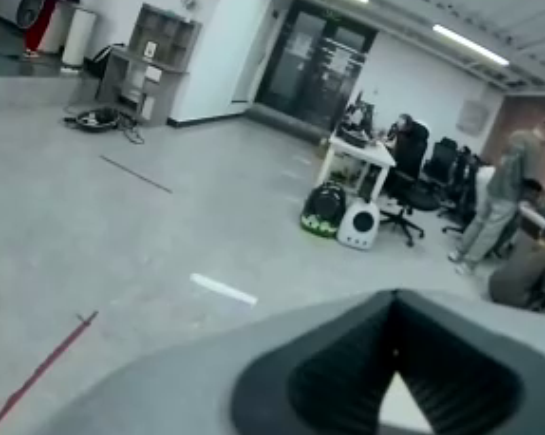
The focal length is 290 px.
[request] How much more distant than the surface at (221, 321) is the surface at (490, 232)?
[reply] It's 2.3 feet farther away.
[request] Quick one: depth of the surface at (464, 107)?
[reply] Its depth is about 12.4 feet.
[request] which is nearer, the surface at (468, 12) or the surface at (130, 245)
[reply] That would be the surface at (130, 245).
[request] How far away from the viewer does the surface at (281, 59) sit?
[reply] I'd say 15.1 feet.
[request] From this vantage point, how far off is the surface at (386, 217)?
[reply] I'd estimate 9.5 feet.
[request] Checking: how far is the surface at (130, 245) from the surface at (464, 107)?
[reply] Approximately 16.0 feet.
[request] how far is it the surface at (490, 232) to the surface at (468, 12)
[reply] 9.9 feet
